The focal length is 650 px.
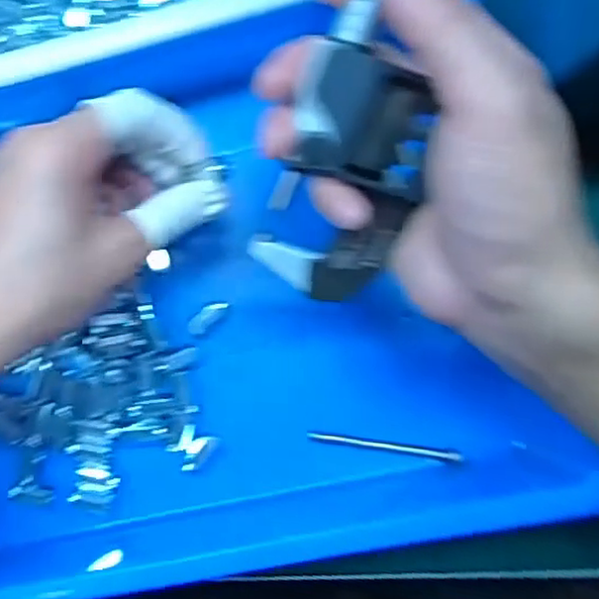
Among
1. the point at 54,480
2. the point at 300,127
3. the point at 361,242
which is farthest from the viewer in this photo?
the point at 54,480

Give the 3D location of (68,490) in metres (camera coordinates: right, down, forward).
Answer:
(-0.122, 0.102, 0.333)

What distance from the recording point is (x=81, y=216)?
231 millimetres

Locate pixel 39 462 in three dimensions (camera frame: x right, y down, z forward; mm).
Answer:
(-139, 88, 334)

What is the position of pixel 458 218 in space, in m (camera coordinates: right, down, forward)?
(0.047, -0.026, 0.221)

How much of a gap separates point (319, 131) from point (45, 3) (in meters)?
0.190

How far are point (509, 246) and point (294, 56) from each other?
0.305ft

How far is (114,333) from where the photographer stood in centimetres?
33.2

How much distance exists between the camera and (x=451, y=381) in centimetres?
36.2

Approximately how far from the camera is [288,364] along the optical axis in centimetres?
36.3

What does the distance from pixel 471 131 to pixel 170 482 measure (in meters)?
0.223

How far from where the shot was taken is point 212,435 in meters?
0.344

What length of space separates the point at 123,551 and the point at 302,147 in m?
0.224

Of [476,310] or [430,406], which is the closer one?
[476,310]

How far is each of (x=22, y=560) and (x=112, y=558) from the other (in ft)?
0.161

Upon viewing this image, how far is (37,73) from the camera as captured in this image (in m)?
0.276

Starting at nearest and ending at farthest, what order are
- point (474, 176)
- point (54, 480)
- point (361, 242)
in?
point (474, 176)
point (361, 242)
point (54, 480)

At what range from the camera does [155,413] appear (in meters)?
0.336

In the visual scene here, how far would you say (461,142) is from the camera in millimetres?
212

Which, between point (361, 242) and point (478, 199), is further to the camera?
point (361, 242)

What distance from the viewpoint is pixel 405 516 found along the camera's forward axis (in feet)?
1.071

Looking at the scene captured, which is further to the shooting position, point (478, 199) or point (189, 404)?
point (189, 404)

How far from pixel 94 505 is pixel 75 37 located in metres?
0.235
